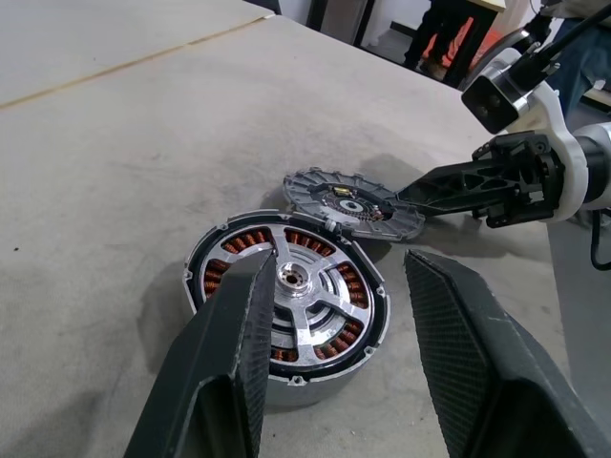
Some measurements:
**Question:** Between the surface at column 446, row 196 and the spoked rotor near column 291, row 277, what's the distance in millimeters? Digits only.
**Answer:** 132

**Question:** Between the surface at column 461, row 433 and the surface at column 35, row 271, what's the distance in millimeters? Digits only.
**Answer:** 173

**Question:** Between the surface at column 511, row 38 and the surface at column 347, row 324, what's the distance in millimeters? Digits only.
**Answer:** 233

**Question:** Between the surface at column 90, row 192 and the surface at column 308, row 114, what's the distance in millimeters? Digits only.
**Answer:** 196

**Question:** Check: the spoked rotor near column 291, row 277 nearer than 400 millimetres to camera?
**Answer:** yes

